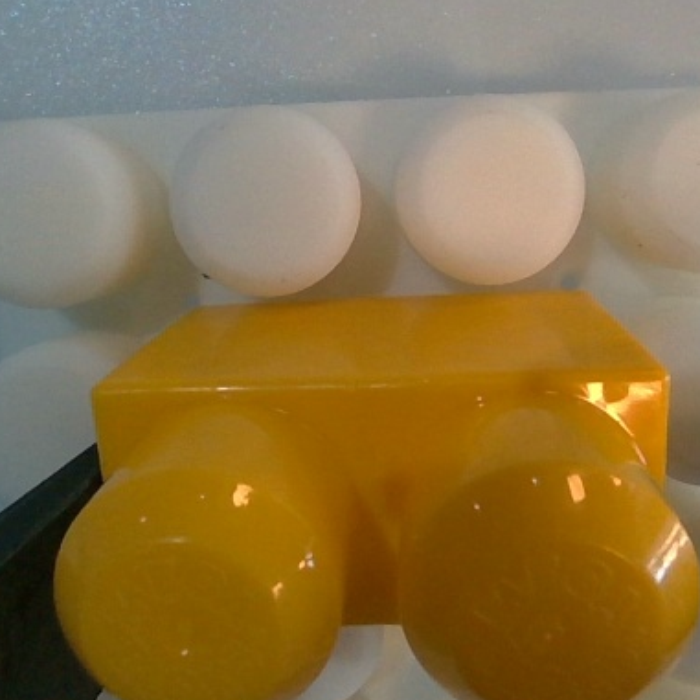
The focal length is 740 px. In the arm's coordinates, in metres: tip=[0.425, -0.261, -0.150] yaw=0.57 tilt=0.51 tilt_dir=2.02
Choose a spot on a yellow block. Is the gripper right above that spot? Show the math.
Yellow block: at (377, 454)
Where the gripper would land: (449, 450)
Error right in the picture ≈ -0.011 m
Error up in the picture ≈ 0.006 m
Picture right, in the arm's axes = (cos(yaw), sin(yaw)) = (cos(0.57), sin(0.57)) = (0.842, 0.540)
Picture up, in the arm's axes = (-sin(yaw), cos(yaw)) = (-0.540, 0.842)
Move = error right × picture right + error up × picture up = -0.011 × (0.842, 0.540) + 0.006 × (-0.540, 0.842) = (-0.013, -0.001) m
Goal = tip + move = (0.425, -0.261) + (-0.013, -0.001) = (0.412, -0.262) m
Length of the move = √((-0.013)² + (-0.001)²) = 0.013 m
Lined up (within 0.02 m)? 0.013 < 0.02, so yes
